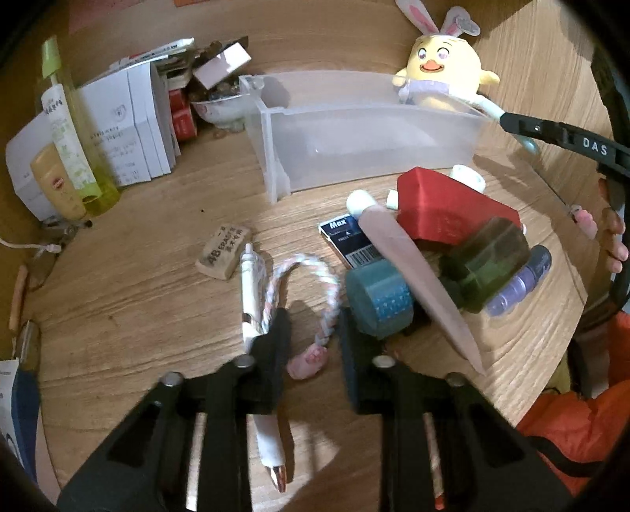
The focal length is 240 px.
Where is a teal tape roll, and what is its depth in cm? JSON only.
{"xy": [380, 295], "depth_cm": 10.0}
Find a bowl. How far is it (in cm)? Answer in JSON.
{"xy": [221, 106], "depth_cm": 24.2}
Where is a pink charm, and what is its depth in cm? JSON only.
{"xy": [307, 364], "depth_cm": 11.0}
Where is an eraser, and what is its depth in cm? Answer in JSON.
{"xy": [223, 250], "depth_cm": 14.8}
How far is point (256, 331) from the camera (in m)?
0.118
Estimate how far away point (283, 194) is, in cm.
19.4
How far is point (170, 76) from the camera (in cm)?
18.1
